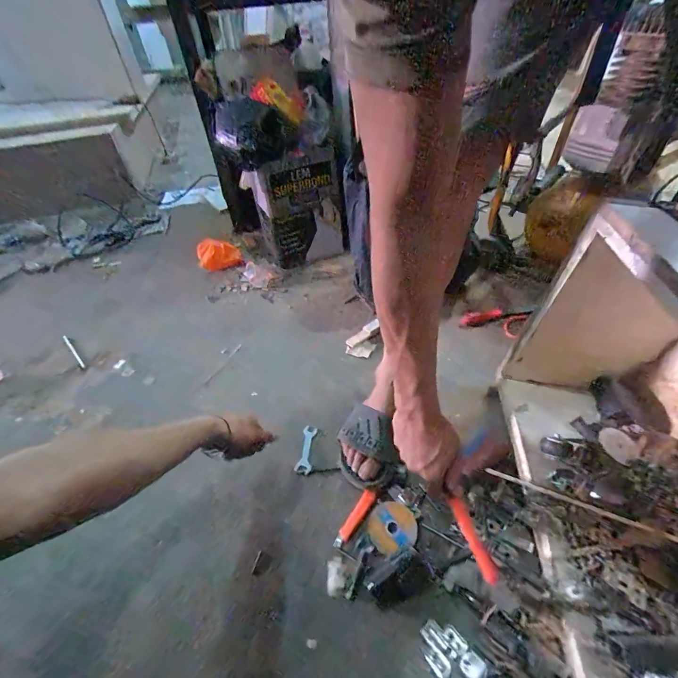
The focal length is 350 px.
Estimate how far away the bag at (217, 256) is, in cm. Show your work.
Opposite edges: (196, 254), (242, 254)
Real size ~ 15.7 cm
Size in the image = 242 - 196 = 46 px
Distance from the camera = focal length * real size / size in the image = 350 * 15.7 / 46 = 119.5 cm
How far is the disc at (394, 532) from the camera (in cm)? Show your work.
Opposite edges: (388, 501), (388, 556)
Real size ~ 8.8 cm
Size in the image = 556 - 501 = 55 px
Distance from the camera = focal length * real size / size in the image = 350 * 8.8 / 55 = 56.0 cm
